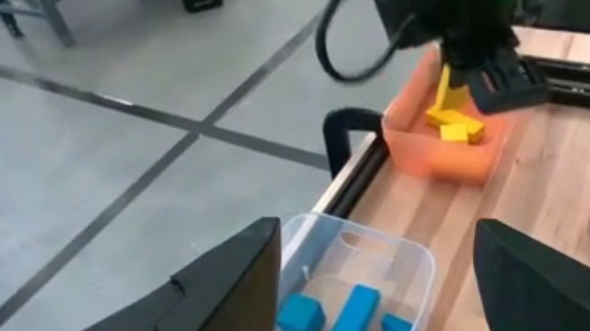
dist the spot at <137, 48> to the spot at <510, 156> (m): 3.0
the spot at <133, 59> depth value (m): 3.2
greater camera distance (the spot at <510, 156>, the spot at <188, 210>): spot at <188, 210>
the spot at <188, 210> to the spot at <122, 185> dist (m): 0.4
